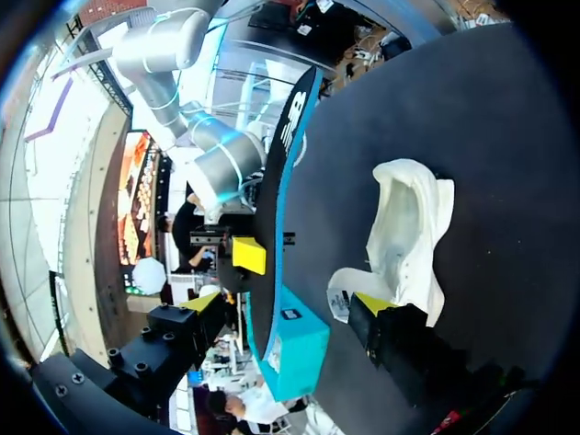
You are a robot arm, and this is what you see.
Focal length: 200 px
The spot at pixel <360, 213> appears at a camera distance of 0.388 m.
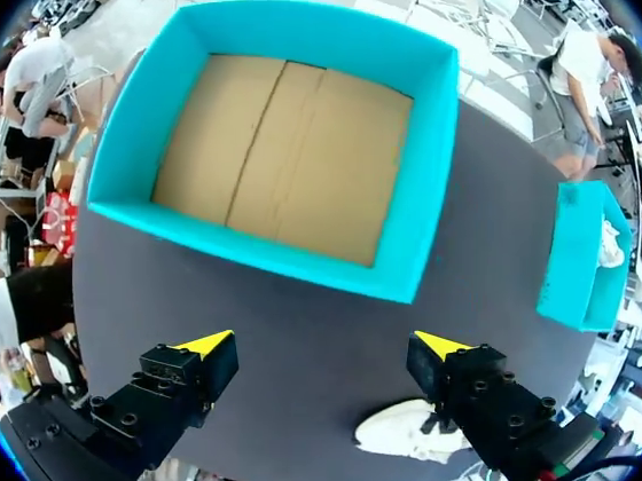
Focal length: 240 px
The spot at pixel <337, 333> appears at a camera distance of 0.343 m.
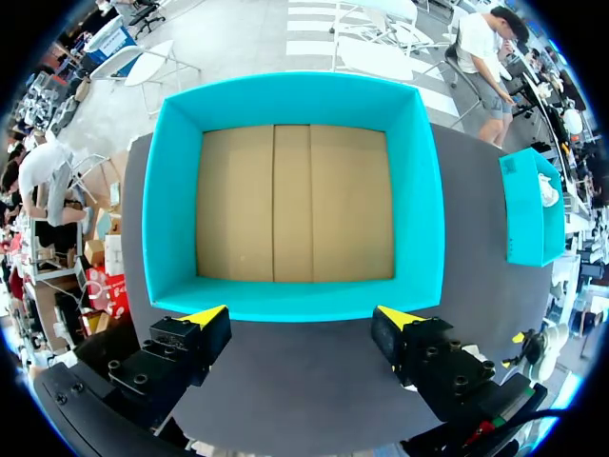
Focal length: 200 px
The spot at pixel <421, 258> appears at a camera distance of 0.245 m.
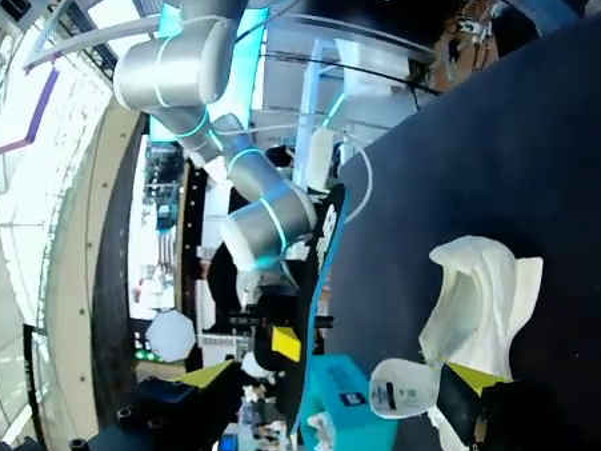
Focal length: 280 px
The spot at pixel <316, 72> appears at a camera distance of 2.390 m.
